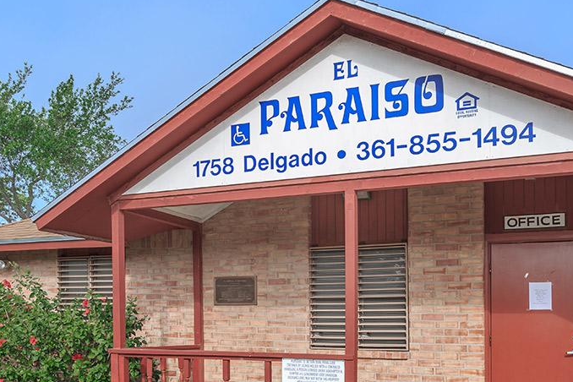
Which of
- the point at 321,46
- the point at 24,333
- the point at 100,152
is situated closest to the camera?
the point at 321,46

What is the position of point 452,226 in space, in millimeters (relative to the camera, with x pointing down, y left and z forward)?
(411, -1951, 7230)

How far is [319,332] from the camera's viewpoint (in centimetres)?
799

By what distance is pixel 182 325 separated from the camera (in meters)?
8.87

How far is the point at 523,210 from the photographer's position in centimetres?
693

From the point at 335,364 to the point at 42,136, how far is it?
27.3 metres

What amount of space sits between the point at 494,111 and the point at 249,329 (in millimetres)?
4506

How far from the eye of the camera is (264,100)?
6580mm

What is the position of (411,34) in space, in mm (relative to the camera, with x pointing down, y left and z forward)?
(-1412, -1129, 5661)

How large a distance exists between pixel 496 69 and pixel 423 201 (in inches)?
97.1

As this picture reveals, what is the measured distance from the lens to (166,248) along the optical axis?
30.0 feet

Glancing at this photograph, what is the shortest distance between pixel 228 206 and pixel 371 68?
3323 mm

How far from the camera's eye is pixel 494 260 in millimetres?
7019

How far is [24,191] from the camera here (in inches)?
1276

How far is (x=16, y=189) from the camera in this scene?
31.3 m

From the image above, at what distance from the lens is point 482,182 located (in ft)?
23.5

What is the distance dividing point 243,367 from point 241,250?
1.55 meters

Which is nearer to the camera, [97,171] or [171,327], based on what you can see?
[97,171]

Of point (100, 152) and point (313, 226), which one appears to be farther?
point (100, 152)

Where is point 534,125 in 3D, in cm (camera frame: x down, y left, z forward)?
(-57, -214, 531)

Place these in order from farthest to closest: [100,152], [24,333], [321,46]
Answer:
1. [100,152]
2. [24,333]
3. [321,46]

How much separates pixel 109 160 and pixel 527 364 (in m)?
5.10

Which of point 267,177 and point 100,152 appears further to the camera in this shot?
point 100,152
